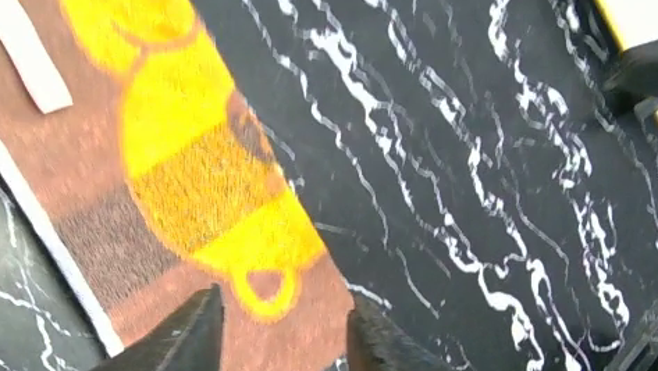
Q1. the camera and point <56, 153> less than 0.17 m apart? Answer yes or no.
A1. no

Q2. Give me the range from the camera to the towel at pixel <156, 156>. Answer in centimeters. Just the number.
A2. 29.8

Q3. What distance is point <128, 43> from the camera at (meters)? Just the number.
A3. 0.304

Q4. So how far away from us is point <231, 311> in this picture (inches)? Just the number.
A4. 11.8

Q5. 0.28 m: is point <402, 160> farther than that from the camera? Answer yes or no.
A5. yes

